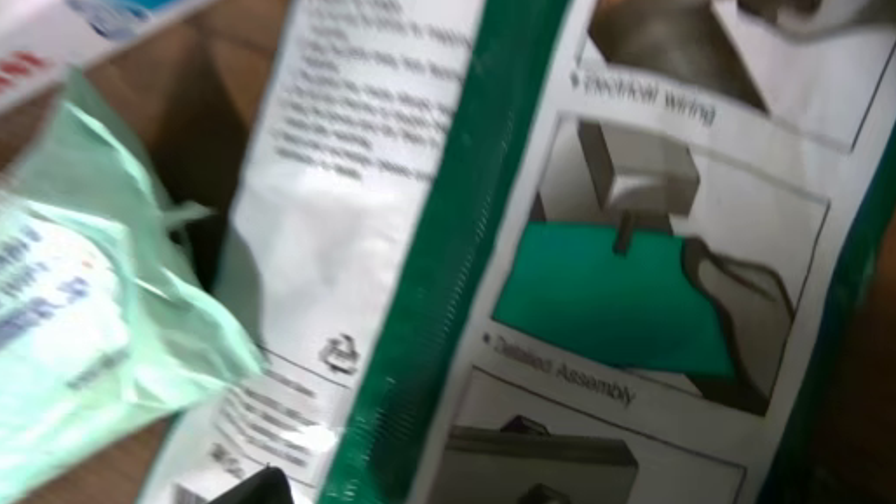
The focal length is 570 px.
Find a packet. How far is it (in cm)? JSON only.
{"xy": [549, 311], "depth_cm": 9.9}
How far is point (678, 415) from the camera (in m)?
0.093
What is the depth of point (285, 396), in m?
0.121
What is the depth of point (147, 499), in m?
0.134
